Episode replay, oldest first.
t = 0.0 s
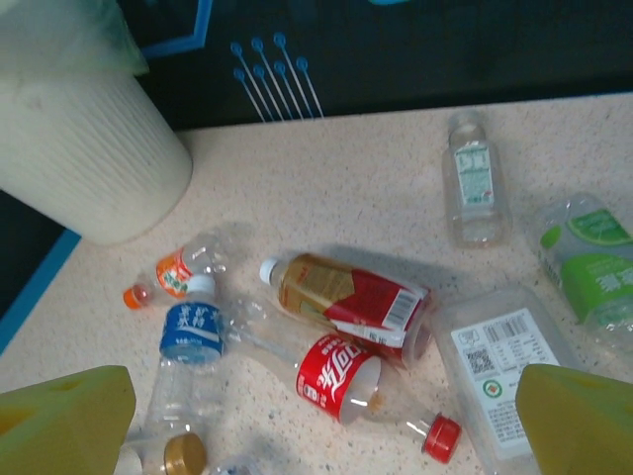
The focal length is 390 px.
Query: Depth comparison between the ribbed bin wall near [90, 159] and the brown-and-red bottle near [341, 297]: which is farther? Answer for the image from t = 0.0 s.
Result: the ribbed bin wall
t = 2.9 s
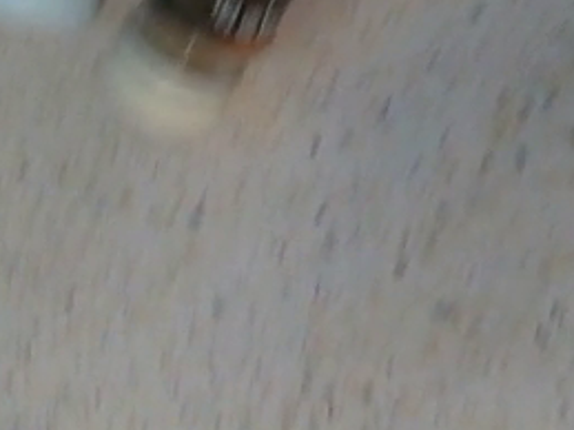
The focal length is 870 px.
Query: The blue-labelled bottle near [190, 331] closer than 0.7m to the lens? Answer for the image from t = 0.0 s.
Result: yes
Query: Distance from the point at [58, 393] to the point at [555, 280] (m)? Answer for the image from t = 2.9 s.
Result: 0.167m
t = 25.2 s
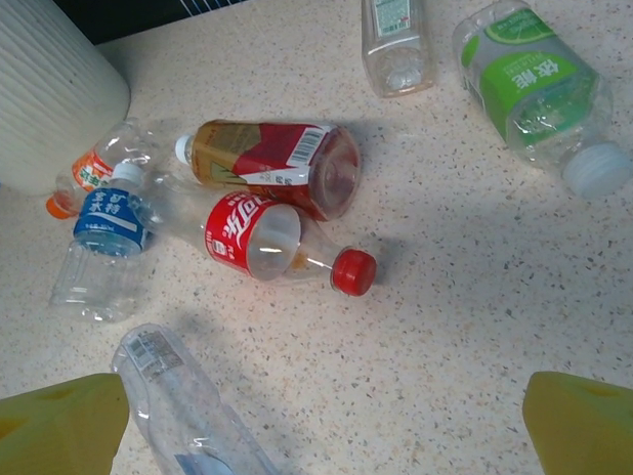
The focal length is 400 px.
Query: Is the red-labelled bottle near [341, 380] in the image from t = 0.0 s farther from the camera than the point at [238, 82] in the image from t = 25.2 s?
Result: no
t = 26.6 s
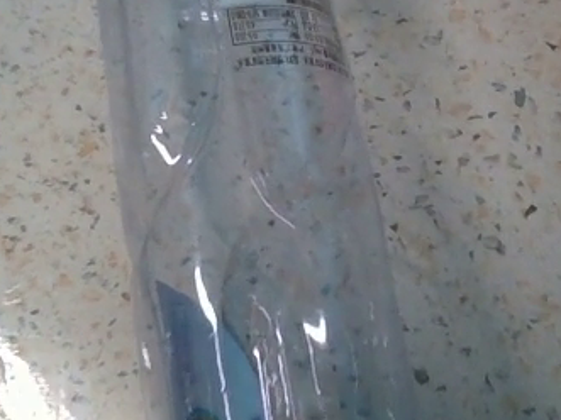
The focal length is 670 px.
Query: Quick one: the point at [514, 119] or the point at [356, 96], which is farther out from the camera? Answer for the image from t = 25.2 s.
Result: the point at [356, 96]
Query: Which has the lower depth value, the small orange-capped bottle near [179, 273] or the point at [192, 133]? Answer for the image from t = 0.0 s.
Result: the small orange-capped bottle near [179, 273]
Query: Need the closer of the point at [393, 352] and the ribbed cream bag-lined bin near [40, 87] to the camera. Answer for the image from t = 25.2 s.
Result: the point at [393, 352]
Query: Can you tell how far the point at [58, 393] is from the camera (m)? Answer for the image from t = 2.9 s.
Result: 0.284m
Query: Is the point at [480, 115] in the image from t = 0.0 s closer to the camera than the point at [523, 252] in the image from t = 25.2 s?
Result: no
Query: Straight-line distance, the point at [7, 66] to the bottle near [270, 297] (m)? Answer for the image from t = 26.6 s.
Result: 0.120m
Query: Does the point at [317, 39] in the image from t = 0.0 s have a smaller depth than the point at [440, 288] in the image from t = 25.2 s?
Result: no
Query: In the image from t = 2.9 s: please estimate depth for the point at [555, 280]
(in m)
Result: 0.193m
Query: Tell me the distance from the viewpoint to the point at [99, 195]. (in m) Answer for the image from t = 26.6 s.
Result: 0.181m
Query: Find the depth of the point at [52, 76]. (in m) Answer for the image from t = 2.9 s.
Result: 0.285m
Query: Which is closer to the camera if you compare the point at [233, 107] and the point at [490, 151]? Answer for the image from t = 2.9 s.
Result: the point at [490, 151]
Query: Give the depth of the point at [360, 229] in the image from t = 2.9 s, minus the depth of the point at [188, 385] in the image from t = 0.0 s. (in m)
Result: -0.146m
